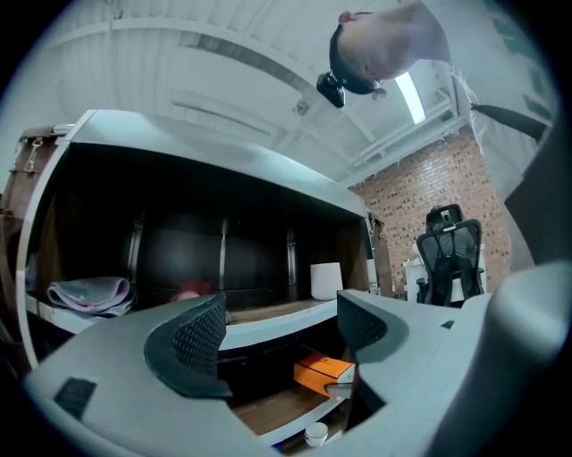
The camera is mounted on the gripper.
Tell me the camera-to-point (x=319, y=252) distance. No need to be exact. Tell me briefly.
I'd estimate 57 centimeters.
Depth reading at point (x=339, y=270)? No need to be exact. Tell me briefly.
33 centimeters or so.
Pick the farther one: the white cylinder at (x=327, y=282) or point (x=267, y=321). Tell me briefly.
The white cylinder at (x=327, y=282) is more distant.
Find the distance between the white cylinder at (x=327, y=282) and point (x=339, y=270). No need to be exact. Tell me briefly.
My estimate is 5 centimeters.
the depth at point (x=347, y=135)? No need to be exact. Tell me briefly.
It's about 202 centimeters away.
